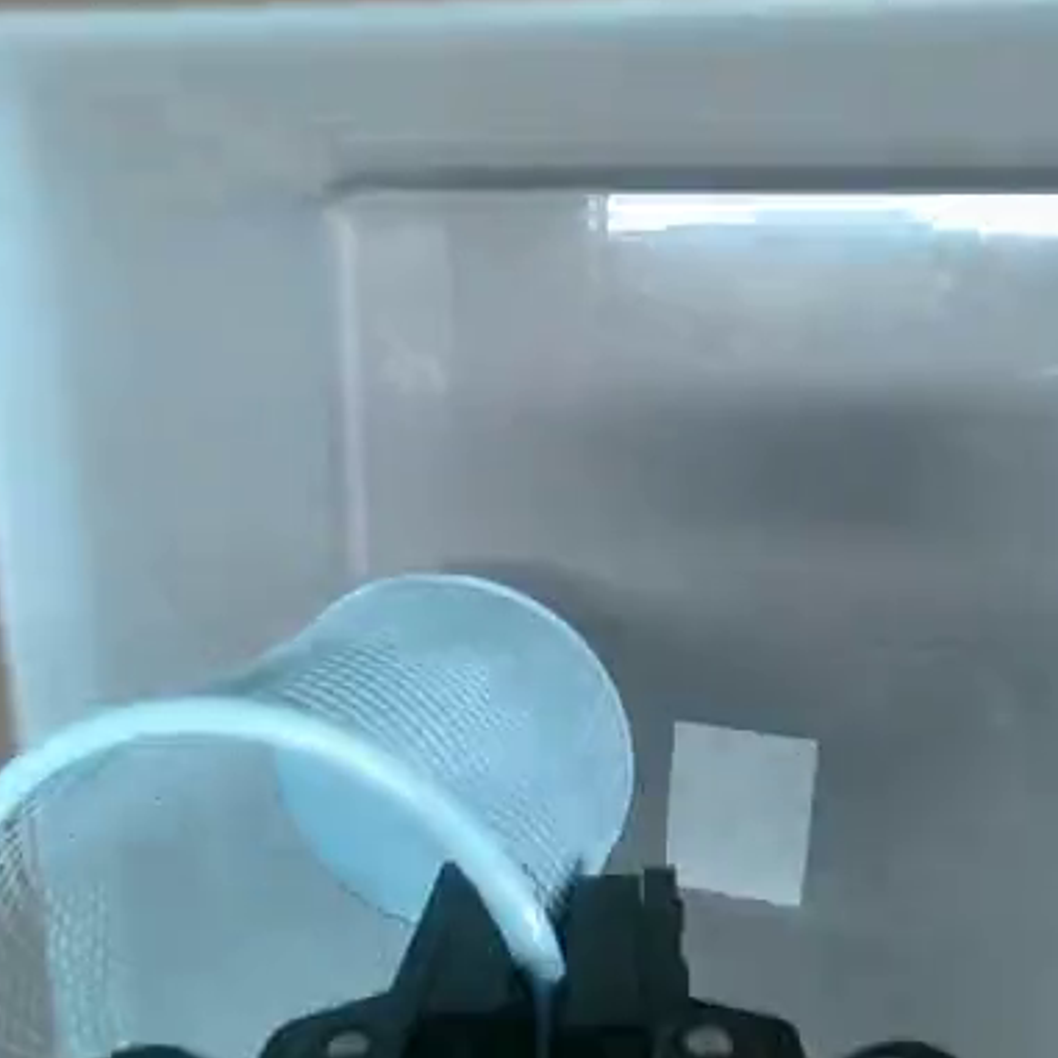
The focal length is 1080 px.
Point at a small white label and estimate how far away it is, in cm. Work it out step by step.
Position in the image: (742, 784)
Edge pixels: (670, 805), (808, 823)
Span in the image = √((808 - 670)² + (823 - 805)²) = 139 px
Physical span ≈ 3.5 cm
Depth = focal length · physical span / span in the image = 1080 · 3.5 / 139 = 27.2 cm
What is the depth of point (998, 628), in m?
0.247
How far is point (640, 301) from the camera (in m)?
0.246
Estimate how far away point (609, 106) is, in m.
0.238
